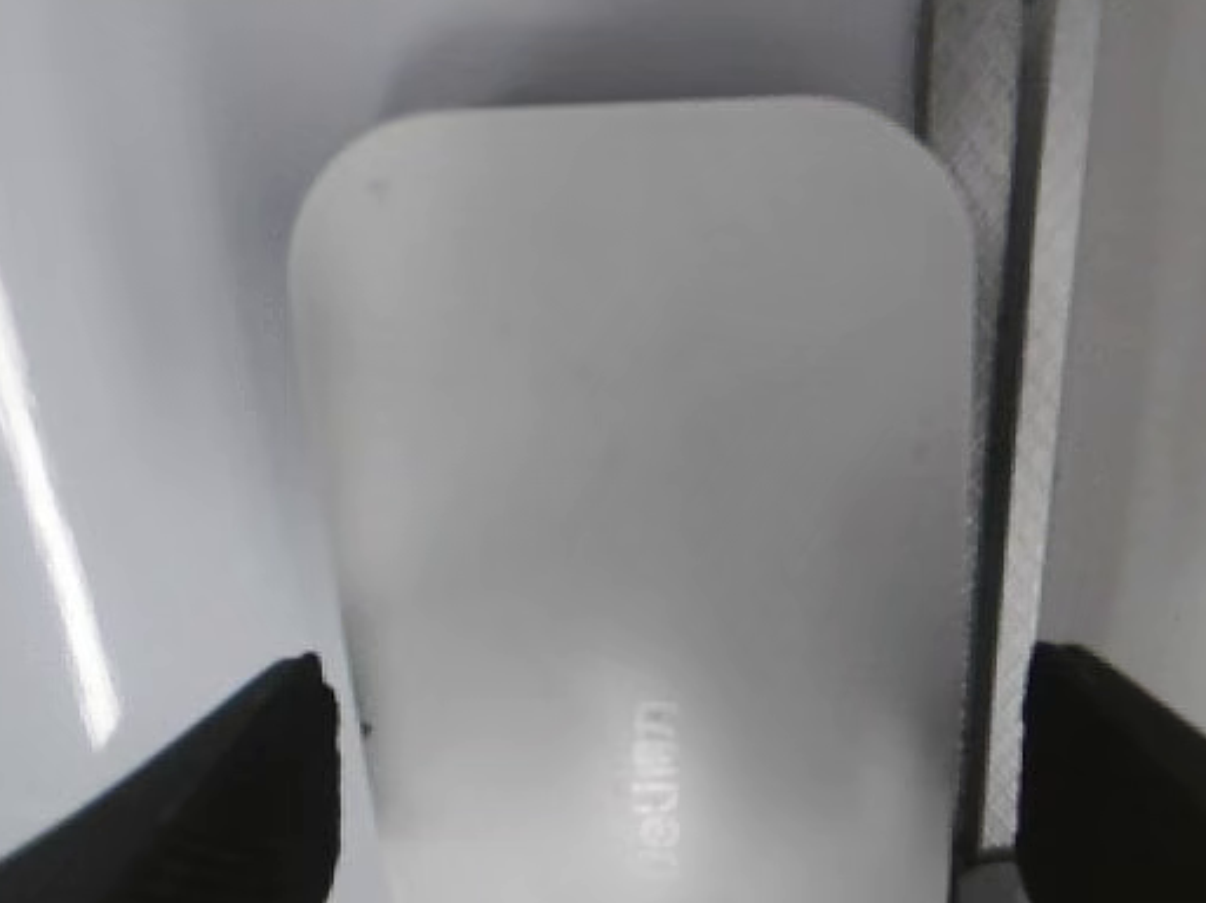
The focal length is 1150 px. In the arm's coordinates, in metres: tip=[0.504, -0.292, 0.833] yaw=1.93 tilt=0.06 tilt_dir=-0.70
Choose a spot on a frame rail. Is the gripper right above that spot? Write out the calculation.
Frame rail: at (1007, 316)
Going straight down, the gripper lands at: (673, 726)
Gap right in the picture ≈ 0.036 m
Gap up in the picture ≈ 0.037 m
Picture right, in the arm's axes = (cos(yaw), sin(yaw)) = (cos(1.93), sin(1.93)) = (-0.352, 0.936)
Picture up, in the arm's axes = (-sin(yaw), cos(yaw)) = (-0.936, -0.352)
Move = gap right × picture right + gap up × picture up = 0.036 × (-0.352, 0.936) + 0.037 × (-0.936, -0.352) = (-0.047, 0.021) m
Target = tip + move = (0.504, -0.292) + (-0.047, 0.021) = (0.457, -0.271) m
Distance to move = √((-0.047)² + 0.021²) = 0.051 m
Lined up (within 0.02 m)? 0.051 ≥ 0.02, so no
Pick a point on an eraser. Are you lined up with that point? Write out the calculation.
Eraser: at (645, 598)
Going straight down, the gripper lands at: (673, 726)
Gap right in the picture ≈ -0.004 m
Gap up in the picture ≈ 0.015 m
Picture right, in the arm's axes = (cos(yaw), sin(yaw)) = (cos(1.93), sin(1.93)) = (-0.352, 0.936)
Picture up, in the arm's axes = (-sin(yaw), cos(yaw)) = (-0.936, -0.352)
Move = gap right × picture right + gap up × picture up = -0.004 × (-0.352, 0.936) + 0.015 × (-0.936, -0.352) = (-0.013, -0.009) m
Target = tip + move = (0.504, -0.292) + (-0.013, -0.009) = (0.491, -0.301) m
Distance to move = √((-0.013)² + (-0.009)²) = 0.016 m
Lined up (within 0.02 m)? 0.016 < 0.02, so yes
